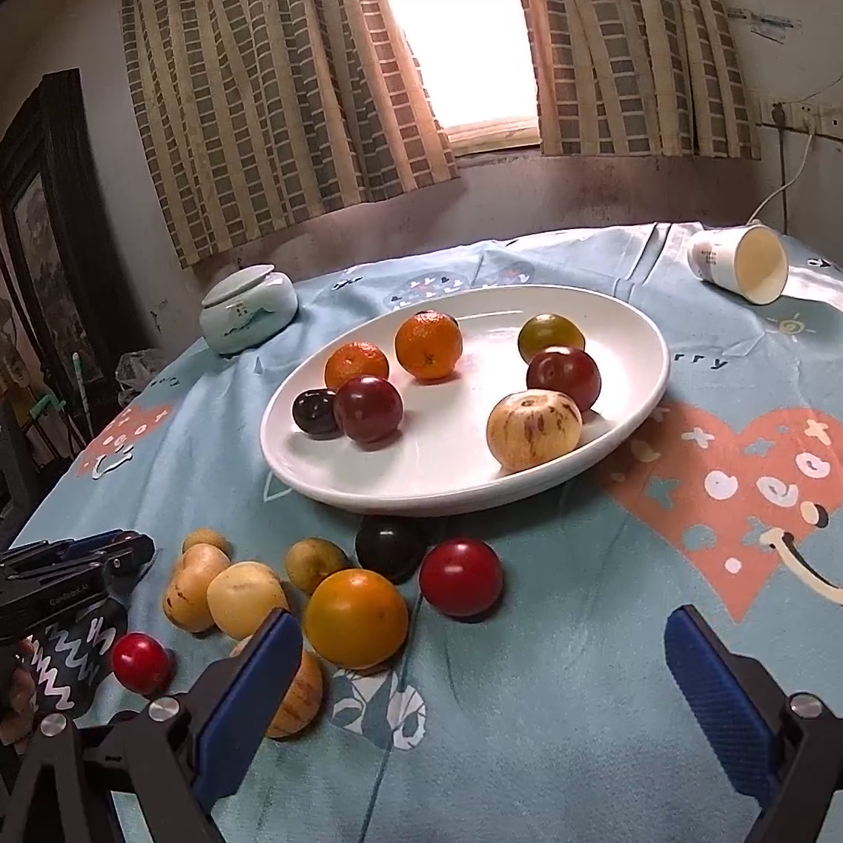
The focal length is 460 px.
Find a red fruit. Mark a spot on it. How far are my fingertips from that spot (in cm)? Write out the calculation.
Where the fingertips would meet: at (490, 610), depth ≈ 12.9 cm
Red fruit: at (461, 577), depth ≈ 16.5 cm
Ahead = object depth − fingertip depth = 16.5 − 12.9 = 3.6 cm
Right of the fingertips ≈ -1.0 cm
Down from the fingertips ≈ -0.2 cm
Distance = √(ahead² + right² + down²) = √(3.6² + (-1.0)² + (-0.2)²) = 3.7 cm
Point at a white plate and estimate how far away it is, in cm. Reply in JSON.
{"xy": [437, 466], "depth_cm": 24.2}
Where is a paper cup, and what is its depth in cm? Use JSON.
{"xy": [745, 262], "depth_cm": 30.9}
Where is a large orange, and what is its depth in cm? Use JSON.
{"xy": [354, 620], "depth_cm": 15.2}
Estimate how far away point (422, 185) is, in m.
0.865
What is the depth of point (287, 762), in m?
0.139
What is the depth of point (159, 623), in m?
0.200
